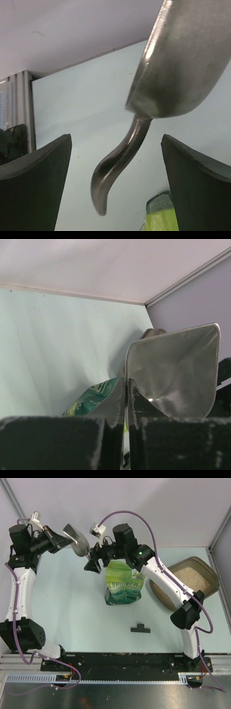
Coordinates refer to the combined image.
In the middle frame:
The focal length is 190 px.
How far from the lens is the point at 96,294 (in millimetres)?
742

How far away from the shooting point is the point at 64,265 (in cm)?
52.5

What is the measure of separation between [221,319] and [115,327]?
19.28 inches

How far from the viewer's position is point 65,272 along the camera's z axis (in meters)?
0.555

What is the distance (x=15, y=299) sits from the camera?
0.521 metres

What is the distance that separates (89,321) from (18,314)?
0.774 ft

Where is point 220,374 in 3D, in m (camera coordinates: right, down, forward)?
(0.125, 0.024, 0.214)

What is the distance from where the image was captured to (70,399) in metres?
0.531

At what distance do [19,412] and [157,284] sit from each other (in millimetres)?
741

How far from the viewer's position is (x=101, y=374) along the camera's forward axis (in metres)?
0.638

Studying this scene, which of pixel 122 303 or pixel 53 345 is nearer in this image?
pixel 53 345

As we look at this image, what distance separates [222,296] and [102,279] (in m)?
0.548

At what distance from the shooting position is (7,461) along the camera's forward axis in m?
0.031

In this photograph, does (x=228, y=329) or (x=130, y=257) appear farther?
(x=228, y=329)

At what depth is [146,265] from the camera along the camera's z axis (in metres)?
0.664

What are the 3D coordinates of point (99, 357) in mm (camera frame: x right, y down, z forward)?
(-53, 11, 658)

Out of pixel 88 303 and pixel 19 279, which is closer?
pixel 19 279
